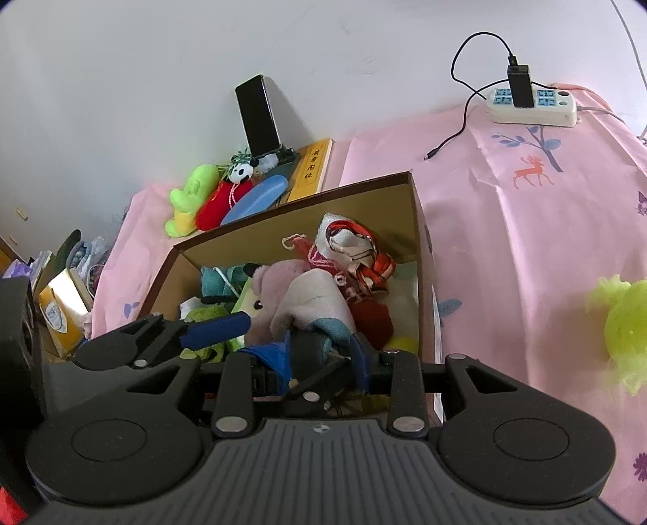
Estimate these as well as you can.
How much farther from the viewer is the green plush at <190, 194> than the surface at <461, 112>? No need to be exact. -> 0.14 metres
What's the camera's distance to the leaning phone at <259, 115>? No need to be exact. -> 0.52 metres
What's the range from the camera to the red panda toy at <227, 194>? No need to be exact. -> 0.58 metres
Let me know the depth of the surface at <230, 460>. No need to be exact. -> 0.04 metres
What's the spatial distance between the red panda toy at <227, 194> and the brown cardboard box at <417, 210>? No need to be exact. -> 0.46 metres
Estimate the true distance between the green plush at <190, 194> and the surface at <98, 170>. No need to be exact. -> 0.46 metres
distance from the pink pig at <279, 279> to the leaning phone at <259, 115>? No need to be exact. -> 0.41 metres
